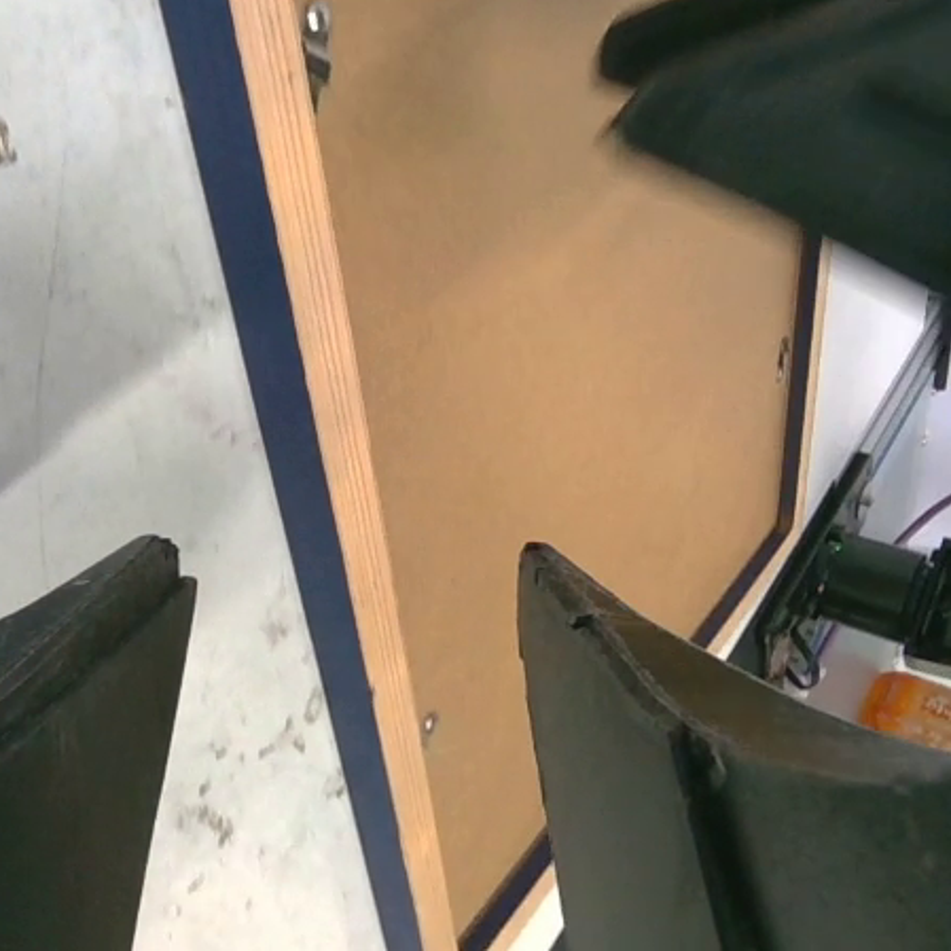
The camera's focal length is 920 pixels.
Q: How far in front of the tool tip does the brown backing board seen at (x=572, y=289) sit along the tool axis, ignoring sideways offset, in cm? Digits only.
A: 13.7
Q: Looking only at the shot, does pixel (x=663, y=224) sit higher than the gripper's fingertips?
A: yes
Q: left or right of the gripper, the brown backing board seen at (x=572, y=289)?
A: right
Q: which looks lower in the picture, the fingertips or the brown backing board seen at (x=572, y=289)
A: the fingertips
